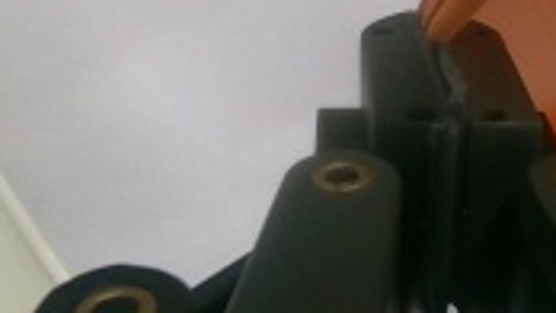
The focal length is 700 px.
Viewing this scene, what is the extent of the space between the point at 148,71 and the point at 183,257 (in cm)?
6.9

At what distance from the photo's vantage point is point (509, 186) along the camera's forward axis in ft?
0.279

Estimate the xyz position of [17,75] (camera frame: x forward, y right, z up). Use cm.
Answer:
(25.1, -8.8, 2.8)

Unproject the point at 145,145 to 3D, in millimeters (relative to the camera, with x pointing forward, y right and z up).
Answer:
(253, -45, 4)

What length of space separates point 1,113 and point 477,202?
7.81 inches

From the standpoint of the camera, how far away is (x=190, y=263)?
0.243m

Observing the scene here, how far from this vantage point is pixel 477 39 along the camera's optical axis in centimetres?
10.9

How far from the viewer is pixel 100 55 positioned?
10.22 inches

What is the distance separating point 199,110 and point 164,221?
4.3 centimetres

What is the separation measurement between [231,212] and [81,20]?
8.9 cm

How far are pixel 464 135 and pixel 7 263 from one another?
0.185m

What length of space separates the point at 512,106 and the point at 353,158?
0.073ft

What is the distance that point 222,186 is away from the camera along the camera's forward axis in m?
0.255

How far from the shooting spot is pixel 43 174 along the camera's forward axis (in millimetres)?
243

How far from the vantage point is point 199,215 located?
0.818 ft

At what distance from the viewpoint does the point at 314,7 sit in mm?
286

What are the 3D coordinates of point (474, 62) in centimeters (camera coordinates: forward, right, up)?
(10.0, 2.9, 1.4)

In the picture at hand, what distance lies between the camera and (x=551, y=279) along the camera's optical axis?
7.1 cm
